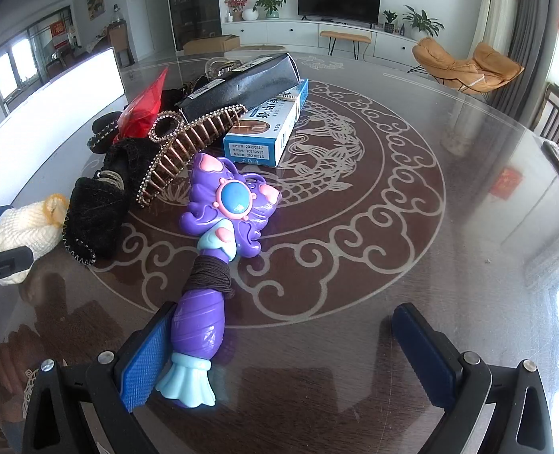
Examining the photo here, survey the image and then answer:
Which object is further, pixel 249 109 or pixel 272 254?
pixel 249 109

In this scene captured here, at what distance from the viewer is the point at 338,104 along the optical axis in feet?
0.809

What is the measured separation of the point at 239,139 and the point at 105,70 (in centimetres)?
40.6

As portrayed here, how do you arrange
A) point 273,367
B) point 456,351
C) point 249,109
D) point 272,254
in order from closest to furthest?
point 456,351, point 273,367, point 272,254, point 249,109

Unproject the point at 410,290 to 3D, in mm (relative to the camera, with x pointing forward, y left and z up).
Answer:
(116, -71, -34)

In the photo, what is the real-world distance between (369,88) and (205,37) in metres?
3.057

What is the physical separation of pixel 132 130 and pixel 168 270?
4.86 inches

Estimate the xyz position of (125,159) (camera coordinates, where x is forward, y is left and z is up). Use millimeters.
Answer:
(148, 111, 50)

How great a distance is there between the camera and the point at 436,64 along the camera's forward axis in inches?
45.27

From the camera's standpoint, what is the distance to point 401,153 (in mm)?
191

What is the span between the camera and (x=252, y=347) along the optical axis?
0.102m

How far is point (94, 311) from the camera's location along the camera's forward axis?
109 millimetres

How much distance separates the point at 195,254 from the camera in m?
0.133

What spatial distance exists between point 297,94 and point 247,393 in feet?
0.767

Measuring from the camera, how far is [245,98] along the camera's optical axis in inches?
7.05

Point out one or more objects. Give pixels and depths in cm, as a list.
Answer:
- blue box [271, 130]: 16.8 cm
- black box [243, 82]: 17.2 cm
- purple toy wand [219, 246]: 10.9 cm

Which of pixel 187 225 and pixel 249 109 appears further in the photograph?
pixel 249 109

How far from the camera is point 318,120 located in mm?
222
